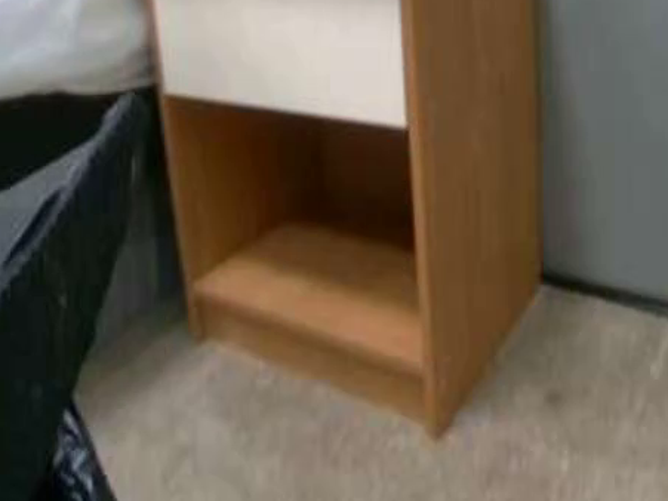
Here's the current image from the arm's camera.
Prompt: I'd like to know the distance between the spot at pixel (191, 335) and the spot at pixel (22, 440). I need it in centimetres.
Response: Somewhere around 99.3 centimetres.

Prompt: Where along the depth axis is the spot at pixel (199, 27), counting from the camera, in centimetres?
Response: I'd say 85.5 centimetres.

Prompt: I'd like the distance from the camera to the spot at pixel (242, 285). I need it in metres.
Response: 1.003 metres, roughly.

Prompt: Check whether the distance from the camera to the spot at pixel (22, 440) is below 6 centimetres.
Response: No.

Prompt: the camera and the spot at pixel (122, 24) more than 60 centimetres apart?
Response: Yes.

